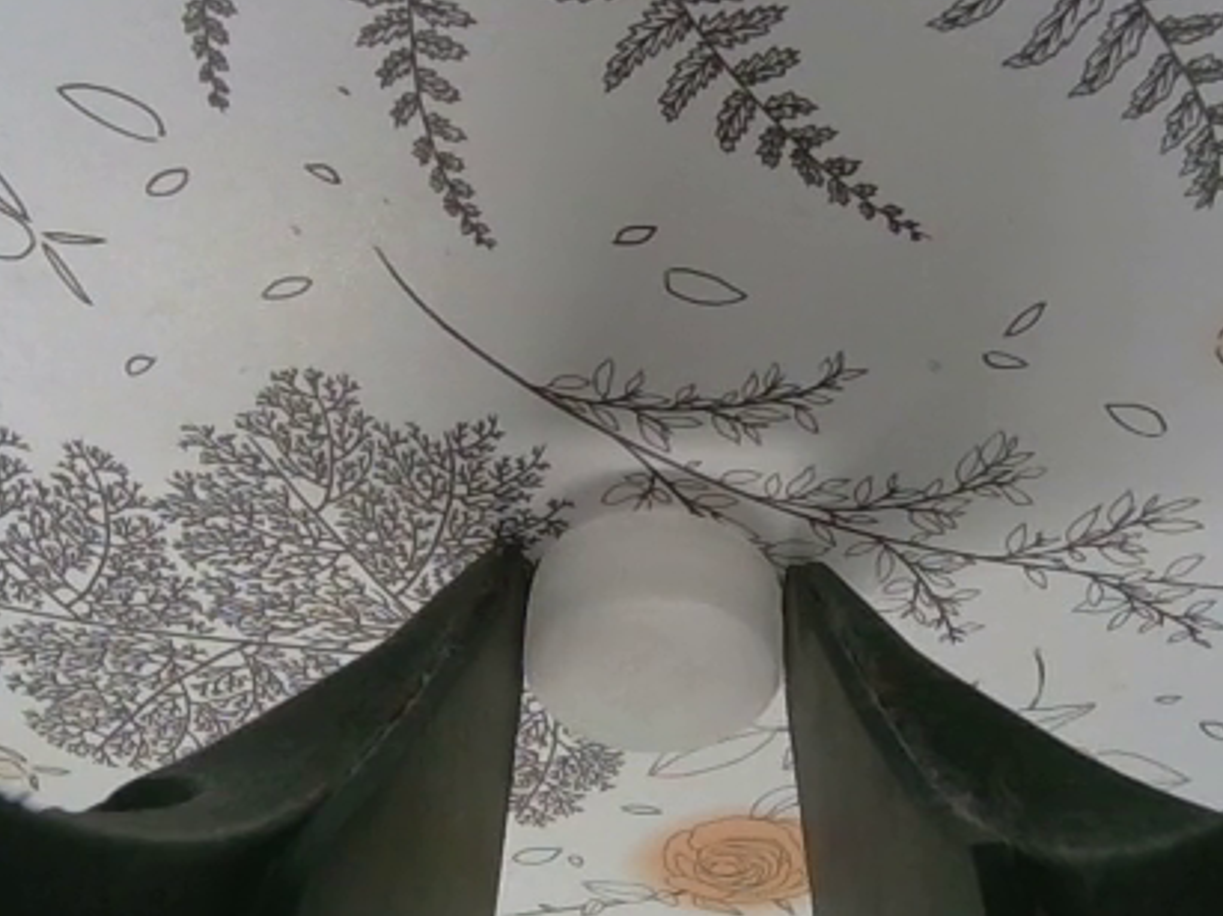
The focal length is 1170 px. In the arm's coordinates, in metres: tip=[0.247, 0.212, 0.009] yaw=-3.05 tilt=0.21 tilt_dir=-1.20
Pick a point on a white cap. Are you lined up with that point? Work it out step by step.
White cap: pixel (656, 623)
Spot straight below the gripper: (649, 579)
Error right in the picture ≈ 0.001 m
Error up in the picture ≈ 0.005 m (measured parallel to the ground, though from here the point appears below the landing spot)
Picture right, in the arm's axes = (cos(yaw), sin(yaw)) = (cos(-3.05), sin(-3.05)) = (-0.996, -0.091)
Picture up, in the arm's axes = (-sin(yaw), cos(yaw)) = (0.091, -0.996)
Move = error right × picture right + error up × picture up = 0.001 × (-0.996, -0.091) + 0.005 × (0.091, -0.996) = (-0.001, -0.005) m
New position = tip + move = (0.247, 0.212) + (-0.001, -0.005) = (0.246, 0.207) m
Distance to move = √((-0.001)² + (-0.005)²) = 0.005 m
Lined up (within 0.02 m)? 0.005 < 0.02, so yes
